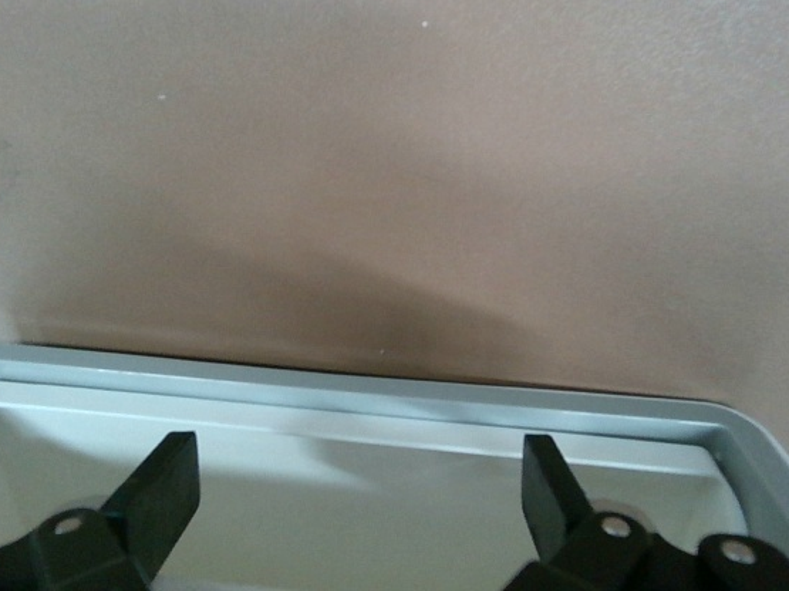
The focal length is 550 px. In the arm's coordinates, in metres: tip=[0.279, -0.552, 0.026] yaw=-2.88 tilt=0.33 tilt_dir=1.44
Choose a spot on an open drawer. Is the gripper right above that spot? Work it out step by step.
Open drawer: pixel (363, 399)
Where the gripper would land: (367, 439)
Gap right in the image ~ -0.002 m
Gap up in the image ~ 0.007 m
Image right, in the arm's axes = (cos(yaw), sin(yaw)) = (cos(-2.88), sin(-2.88)) = (-0.966, -0.259)
Image up, in the arm's axes = (-sin(yaw), cos(yaw)) = (0.259, -0.966)
Move = gap right * image right + gap up * image up = -0.002 * (-0.966, -0.259) + 0.007 * (0.259, -0.966) = (0.004, -0.006) m
New position = tip + move = (0.279, -0.552) + (0.004, -0.006) = (0.283, -0.558) m
Distance to move = sqrt(0.004**2 + (-0.006)**2) = 0.007 m
Lined up (within 0.02 m)? 0.007 < 0.02, so yes
